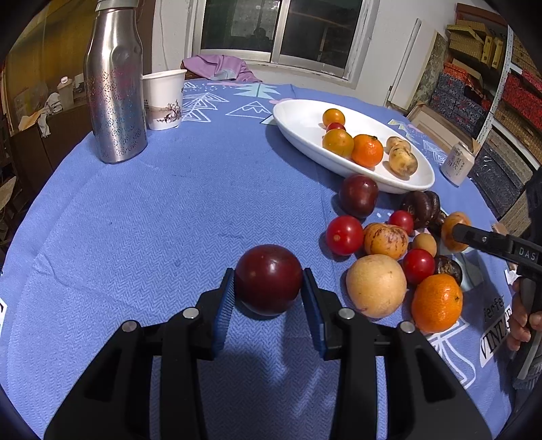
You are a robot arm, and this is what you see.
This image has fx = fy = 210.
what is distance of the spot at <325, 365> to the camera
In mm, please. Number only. 100
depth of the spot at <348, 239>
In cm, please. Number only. 14.0
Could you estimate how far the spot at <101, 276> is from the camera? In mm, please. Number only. 107
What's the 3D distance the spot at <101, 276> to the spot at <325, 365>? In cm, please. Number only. 15.8
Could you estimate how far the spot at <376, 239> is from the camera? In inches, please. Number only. 5.5
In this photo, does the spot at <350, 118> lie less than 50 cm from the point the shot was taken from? yes
